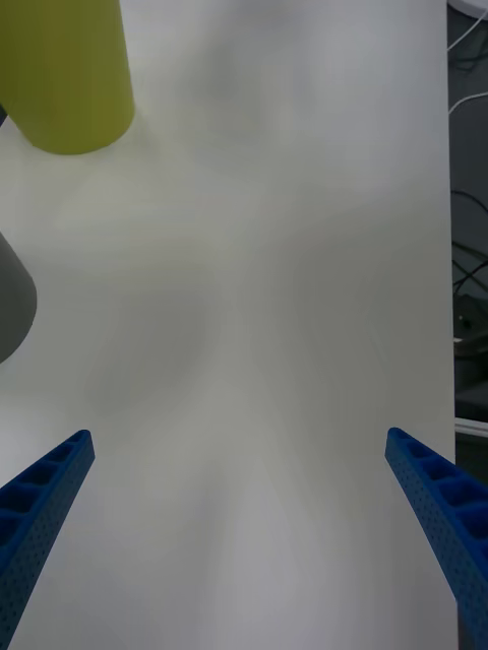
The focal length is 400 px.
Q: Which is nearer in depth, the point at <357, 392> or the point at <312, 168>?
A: point at <357, 392>
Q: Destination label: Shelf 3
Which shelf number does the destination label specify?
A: Shelf 3.
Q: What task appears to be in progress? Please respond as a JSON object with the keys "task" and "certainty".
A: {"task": "unclear; the open gripper is positioned over a tabletop, possibly before picking something up", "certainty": "low"}
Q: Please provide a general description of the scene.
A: Two blue, ribbed gripper fingers extend into view over a smooth white surface. A yellow-green object with a rounded edge stands at the upper left, and part of a dark gray object is visible below it at the left edge. Beyond the right side of the surface is a dark area containing several cables.
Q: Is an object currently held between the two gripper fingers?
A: No, the space between the fingers is empty.
